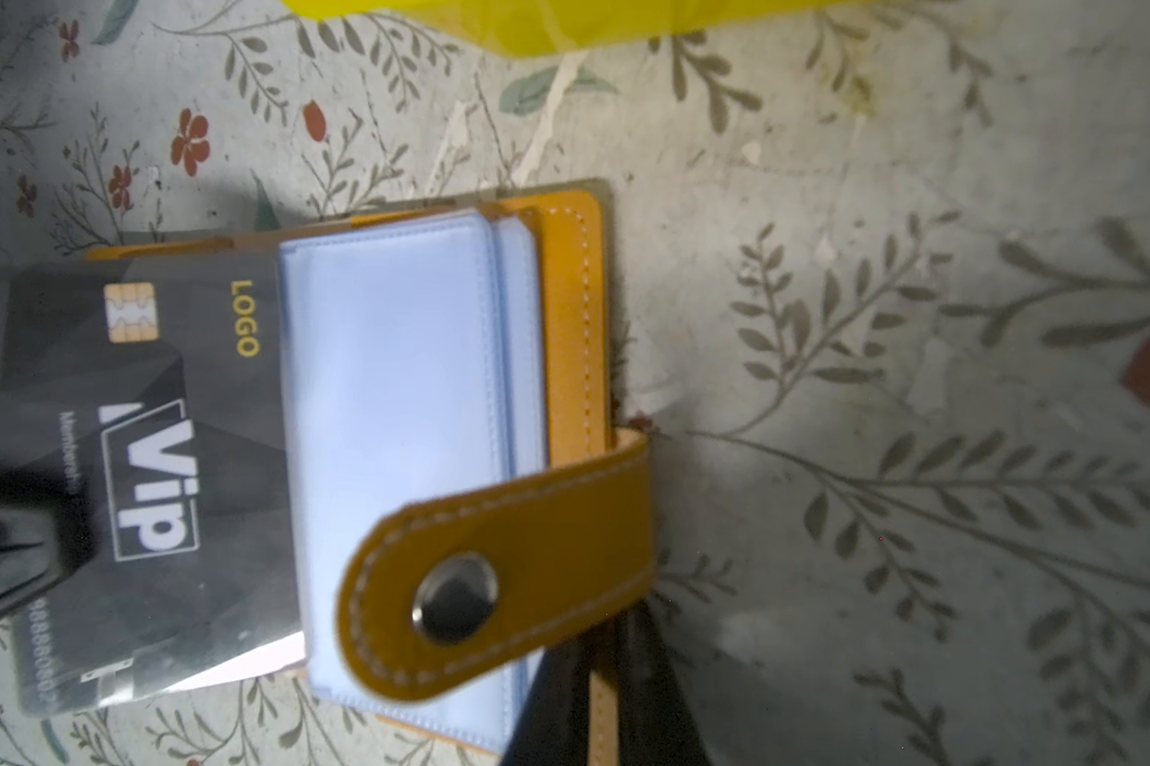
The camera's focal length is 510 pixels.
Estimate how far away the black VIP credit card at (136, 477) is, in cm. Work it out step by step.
Actual size ~ 8.6 cm
Opposite edges: (121, 261), (152, 692)
Size in pixels = sqrt((152 - 121)**2 + (692 - 261)**2) = 432 px
Depth = focal length * actual size / size in pixels = 510 * 8.6 / 432 = 10.2 cm
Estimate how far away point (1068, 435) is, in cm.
6.9
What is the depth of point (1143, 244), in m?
0.065
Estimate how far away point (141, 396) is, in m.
0.107
